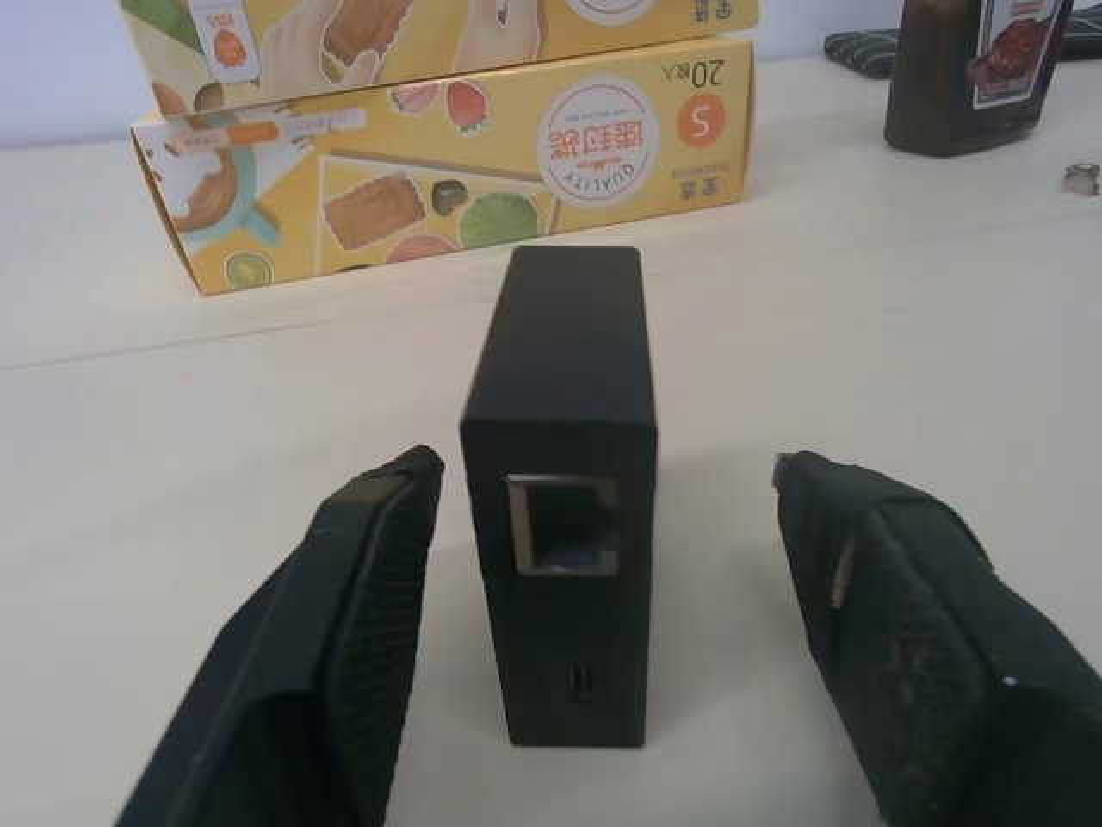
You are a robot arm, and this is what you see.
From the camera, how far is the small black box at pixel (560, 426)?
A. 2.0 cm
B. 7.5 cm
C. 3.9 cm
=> B
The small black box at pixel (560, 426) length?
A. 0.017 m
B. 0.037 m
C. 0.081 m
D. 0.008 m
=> C
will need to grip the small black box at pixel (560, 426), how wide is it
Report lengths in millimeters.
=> 21 mm
